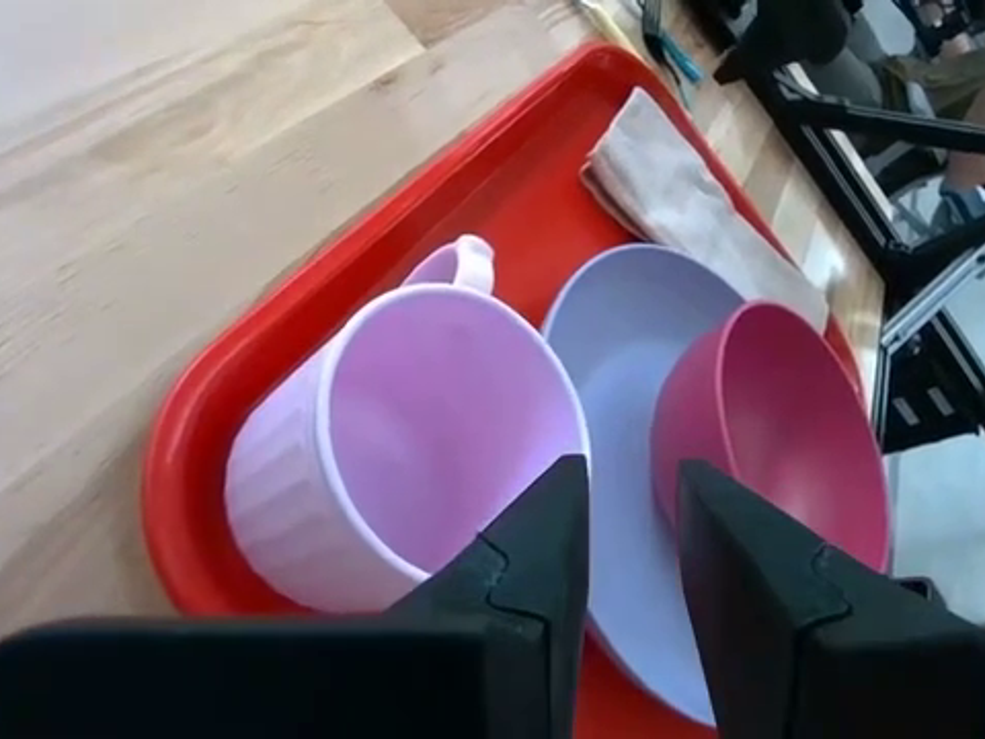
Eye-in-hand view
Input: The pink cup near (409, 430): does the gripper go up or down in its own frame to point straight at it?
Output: Down
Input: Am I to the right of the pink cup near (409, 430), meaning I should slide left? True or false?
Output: True
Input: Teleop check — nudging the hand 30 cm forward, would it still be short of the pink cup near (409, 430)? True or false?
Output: False
